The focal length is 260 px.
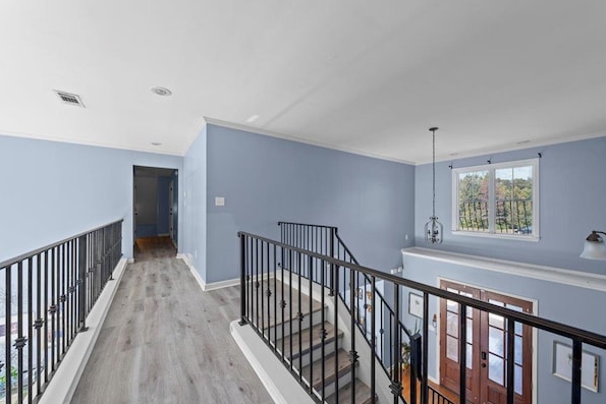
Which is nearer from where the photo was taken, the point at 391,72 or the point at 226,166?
the point at 391,72

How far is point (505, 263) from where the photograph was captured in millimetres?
5432

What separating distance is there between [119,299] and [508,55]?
5002mm

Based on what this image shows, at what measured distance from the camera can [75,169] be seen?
200 inches

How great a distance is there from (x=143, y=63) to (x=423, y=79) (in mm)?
2757

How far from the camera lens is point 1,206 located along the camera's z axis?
4507mm

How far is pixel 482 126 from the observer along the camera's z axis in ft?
13.8

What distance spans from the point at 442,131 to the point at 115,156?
20.9ft

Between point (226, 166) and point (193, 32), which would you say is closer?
point (193, 32)

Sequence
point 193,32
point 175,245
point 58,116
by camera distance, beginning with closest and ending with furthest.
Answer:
point 193,32, point 58,116, point 175,245

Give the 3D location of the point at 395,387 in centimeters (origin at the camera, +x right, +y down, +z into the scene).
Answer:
(42, 84, 117)

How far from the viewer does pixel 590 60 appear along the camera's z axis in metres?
2.31

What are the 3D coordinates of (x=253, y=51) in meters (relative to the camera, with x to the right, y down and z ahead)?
(-0.43, -1.30, 2.28)

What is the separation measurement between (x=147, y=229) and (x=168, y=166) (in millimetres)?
5155

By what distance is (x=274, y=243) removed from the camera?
195 centimetres

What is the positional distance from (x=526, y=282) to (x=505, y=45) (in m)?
4.56

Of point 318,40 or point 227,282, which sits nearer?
point 318,40

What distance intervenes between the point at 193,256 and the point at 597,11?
570 cm

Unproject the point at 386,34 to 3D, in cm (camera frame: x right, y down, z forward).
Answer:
(65, -131, 204)

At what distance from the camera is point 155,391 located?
180 cm

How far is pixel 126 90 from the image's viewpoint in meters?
3.00

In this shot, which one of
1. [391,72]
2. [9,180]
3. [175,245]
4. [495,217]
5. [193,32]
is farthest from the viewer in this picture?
[175,245]

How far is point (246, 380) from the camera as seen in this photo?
6.32ft
